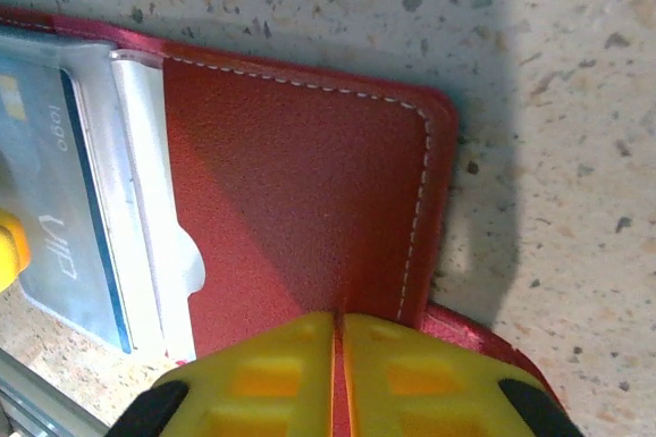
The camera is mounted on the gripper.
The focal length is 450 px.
- wrist-cam TCP alignment to the blue card at column 38, row 192: 3.3 in to the left, 0.5 in up.
- the blue card at column 38, row 192 along-axis offset from the gripper tips: 1.5 in.
